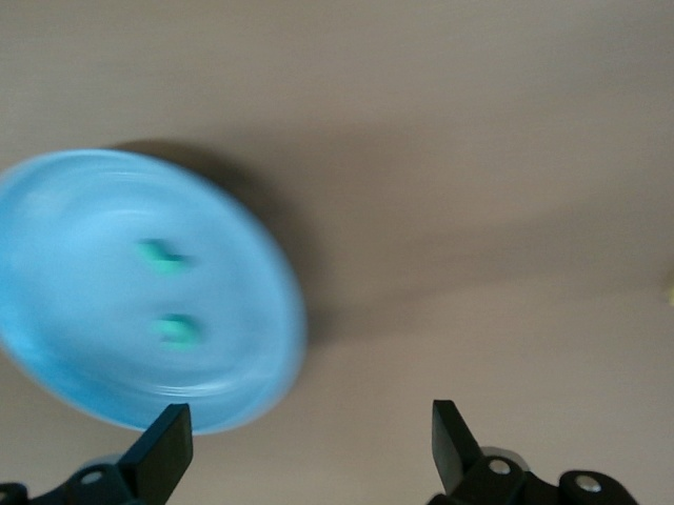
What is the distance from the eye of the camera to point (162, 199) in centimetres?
22.9

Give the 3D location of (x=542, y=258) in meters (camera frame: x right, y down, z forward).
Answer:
(0.115, 0.001, 0.230)

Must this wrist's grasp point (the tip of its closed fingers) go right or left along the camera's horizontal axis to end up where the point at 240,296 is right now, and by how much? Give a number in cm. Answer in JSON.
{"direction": "left", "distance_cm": 5.1}

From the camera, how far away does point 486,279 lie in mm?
239

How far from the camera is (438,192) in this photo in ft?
0.722

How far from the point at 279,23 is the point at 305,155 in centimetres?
6.3

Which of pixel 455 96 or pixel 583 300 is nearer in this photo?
pixel 455 96

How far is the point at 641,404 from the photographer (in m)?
0.268

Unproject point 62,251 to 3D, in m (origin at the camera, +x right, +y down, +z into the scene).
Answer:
(-0.172, -0.003, 0.251)

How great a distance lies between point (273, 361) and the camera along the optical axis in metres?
0.265

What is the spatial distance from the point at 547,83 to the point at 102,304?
0.949ft

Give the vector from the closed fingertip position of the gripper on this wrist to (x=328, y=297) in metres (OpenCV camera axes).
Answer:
(0.003, -0.037, 0.090)

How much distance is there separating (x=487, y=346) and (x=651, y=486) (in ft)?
0.588

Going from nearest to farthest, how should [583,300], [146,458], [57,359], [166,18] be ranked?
1. [146,458]
2. [166,18]
3. [583,300]
4. [57,359]

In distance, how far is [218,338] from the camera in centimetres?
27.0

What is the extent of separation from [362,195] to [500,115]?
0.262ft

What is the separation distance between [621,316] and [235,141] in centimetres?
24.5

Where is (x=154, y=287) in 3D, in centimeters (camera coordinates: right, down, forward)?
(-11.8, 2.0, 25.8)

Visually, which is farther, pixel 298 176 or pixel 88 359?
pixel 88 359

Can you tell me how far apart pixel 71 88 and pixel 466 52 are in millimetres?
204

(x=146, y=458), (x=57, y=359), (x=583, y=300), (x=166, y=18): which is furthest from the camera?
(x=57, y=359)

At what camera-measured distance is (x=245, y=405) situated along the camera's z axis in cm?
27.8

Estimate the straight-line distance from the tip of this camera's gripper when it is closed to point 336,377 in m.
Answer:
0.120

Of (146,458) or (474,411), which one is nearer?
(146,458)

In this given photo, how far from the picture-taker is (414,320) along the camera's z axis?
256 millimetres

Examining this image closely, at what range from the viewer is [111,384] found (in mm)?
291

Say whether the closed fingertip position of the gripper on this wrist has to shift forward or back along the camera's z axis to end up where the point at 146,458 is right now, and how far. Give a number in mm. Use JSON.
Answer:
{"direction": "back", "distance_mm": 49}
